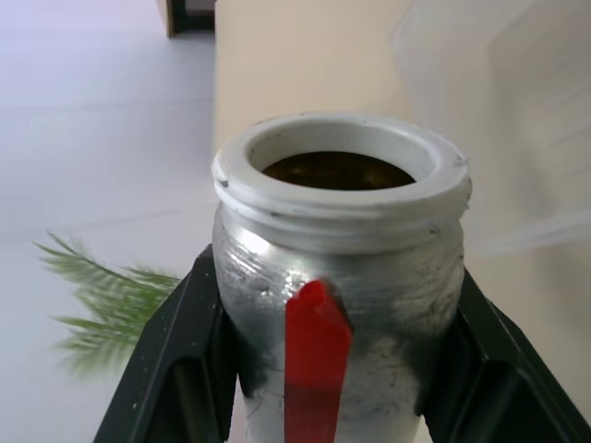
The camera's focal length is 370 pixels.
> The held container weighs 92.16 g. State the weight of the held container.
The held container weighs 92.16 g.
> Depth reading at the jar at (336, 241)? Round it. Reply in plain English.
Approximately 5 cm.
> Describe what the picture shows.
A black gripper holds an open, worn silver container with a white rim and a red strip on its side, with green fronds and pale surfaces blurred behind it.
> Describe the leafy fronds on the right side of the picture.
They're on the left, green and feathery.
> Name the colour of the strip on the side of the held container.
Red.
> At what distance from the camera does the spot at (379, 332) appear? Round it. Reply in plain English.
Around 6 cm.
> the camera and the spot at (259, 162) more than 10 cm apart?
no
